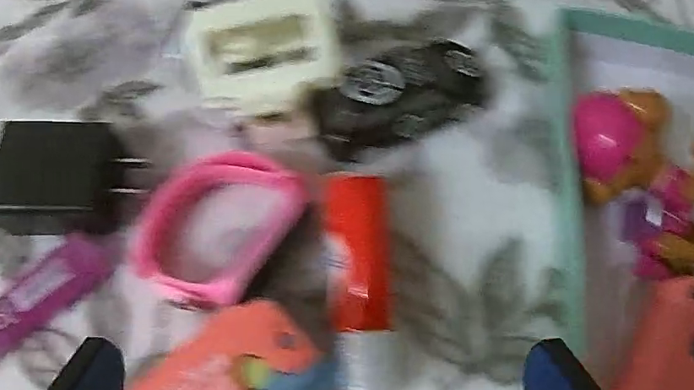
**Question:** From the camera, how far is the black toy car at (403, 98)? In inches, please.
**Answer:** The depth is 7.1 in.

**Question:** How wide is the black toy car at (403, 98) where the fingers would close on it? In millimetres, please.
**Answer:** Approximately 37 mm.

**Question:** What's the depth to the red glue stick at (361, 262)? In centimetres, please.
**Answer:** That's 16.3 cm.

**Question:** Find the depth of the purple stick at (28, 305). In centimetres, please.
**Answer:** About 17.4 cm from the camera.

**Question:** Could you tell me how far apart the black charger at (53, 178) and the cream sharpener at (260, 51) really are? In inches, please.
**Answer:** Just about 3.5 in.

